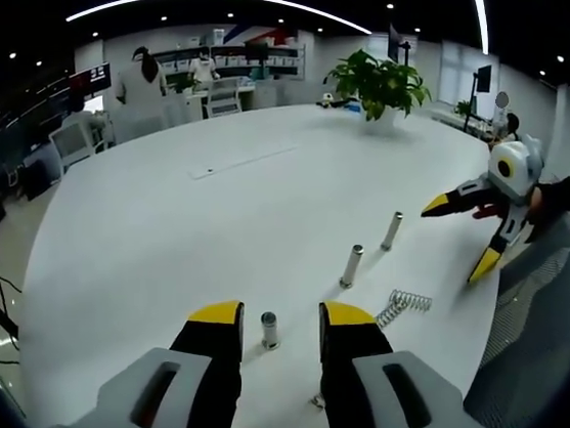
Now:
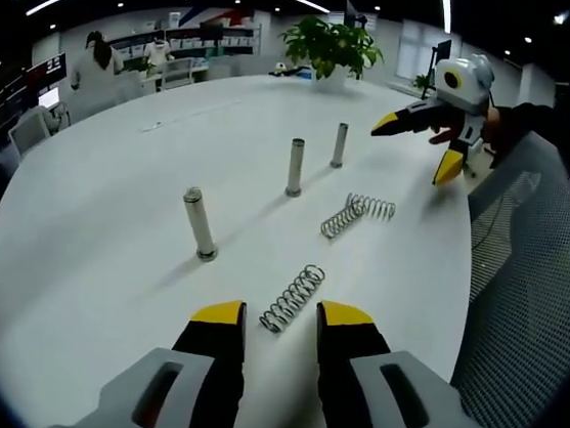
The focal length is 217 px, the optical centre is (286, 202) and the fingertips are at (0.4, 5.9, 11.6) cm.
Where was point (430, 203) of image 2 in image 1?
[463, 289]
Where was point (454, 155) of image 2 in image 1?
[493, 254]
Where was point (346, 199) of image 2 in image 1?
[390, 294]
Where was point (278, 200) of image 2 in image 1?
[333, 290]
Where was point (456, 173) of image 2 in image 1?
[491, 268]
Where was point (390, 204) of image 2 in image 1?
[427, 298]
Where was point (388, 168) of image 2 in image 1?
[432, 245]
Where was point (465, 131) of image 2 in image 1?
[507, 225]
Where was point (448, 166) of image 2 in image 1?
[485, 266]
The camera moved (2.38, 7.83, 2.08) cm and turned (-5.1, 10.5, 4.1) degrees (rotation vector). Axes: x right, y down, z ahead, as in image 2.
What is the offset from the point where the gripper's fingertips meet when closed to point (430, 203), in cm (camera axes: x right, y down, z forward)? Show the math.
In image 1: (463, 289)
Lens distortion: too large to triangulate
Depth by eye ≈ 23.4 cm
Right of the camera ≈ 18.5 cm
Down from the camera ≈ 0.1 cm
Offset = (right, down, depth) − fingertips = (18.5, 0.1, 23.4) − (0.4, 5.9, 11.6) = (18.1, -5.8, 11.8) cm
Between the fingers? no
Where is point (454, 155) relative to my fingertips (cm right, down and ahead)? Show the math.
In image 1: (493, 254)
Lens distortion: too large to triangulate
Depth by eye ≈ 18.0 cm
Right of the camera ≈ 18.4 cm
Down from the camera ≈ -5.2 cm
Offset = (right, down, depth) − fingertips = (18.4, -5.2, 18.0) − (0.4, 5.9, 11.6) = (18.0, -11.1, 6.4) cm
Between the fingers? no
